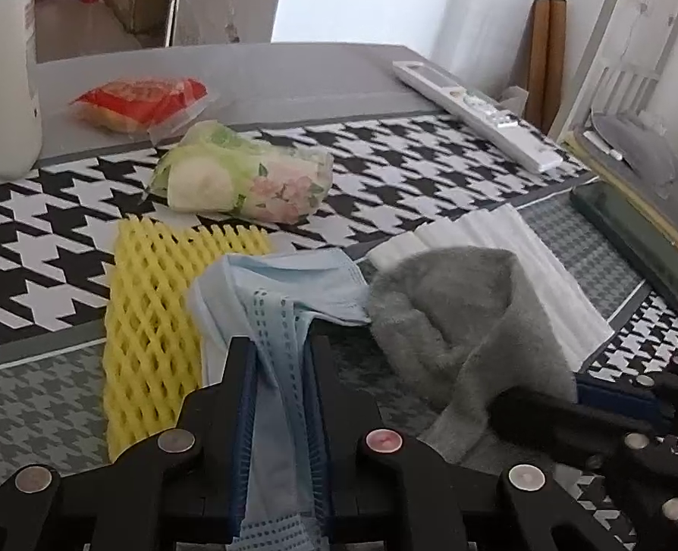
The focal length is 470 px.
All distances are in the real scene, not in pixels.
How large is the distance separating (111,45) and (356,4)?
1575 mm

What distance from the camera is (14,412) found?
0.13 metres

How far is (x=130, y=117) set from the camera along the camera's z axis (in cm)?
25.0

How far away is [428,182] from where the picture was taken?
0.31 meters

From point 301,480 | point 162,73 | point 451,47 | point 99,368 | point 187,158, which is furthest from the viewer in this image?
point 451,47

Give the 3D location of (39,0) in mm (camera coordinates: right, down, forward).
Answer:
(-2180, -2029, 2495)

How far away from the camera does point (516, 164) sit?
378mm

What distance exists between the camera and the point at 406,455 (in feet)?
0.26

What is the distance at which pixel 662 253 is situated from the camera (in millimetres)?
323

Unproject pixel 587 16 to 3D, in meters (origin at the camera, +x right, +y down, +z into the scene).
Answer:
(1.322, -1.258, 1.872)

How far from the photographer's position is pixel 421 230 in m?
0.26

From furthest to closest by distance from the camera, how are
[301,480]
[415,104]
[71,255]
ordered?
1. [415,104]
2. [71,255]
3. [301,480]

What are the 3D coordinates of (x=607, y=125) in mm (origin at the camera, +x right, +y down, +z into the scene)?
(931, -476, 1346)

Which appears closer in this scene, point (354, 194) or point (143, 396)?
point (143, 396)

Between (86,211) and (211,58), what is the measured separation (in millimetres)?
233

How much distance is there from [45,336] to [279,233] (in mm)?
125

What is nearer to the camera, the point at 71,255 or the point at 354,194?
the point at 71,255

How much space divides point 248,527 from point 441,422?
2.53 inches

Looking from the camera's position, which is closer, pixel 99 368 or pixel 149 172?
pixel 99 368

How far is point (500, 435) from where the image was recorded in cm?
13.8

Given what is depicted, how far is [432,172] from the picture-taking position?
32.4 centimetres

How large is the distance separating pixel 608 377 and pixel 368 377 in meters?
0.14

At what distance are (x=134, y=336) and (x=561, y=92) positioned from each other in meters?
2.49
